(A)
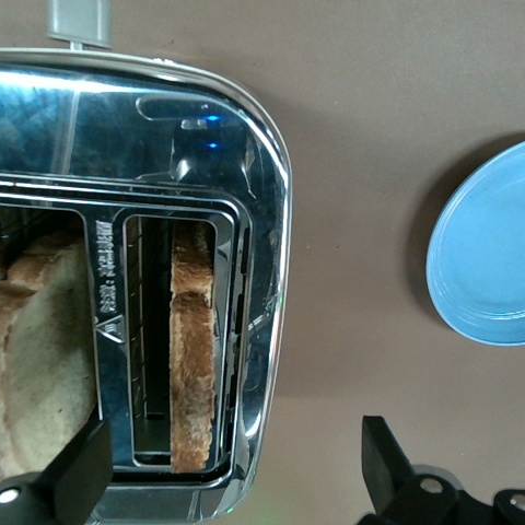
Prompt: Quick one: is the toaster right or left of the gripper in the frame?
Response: left

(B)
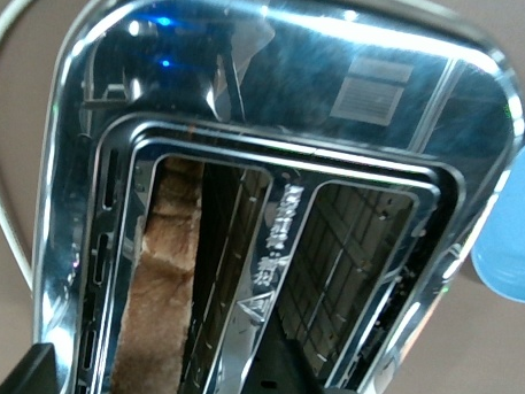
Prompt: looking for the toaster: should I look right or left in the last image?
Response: right

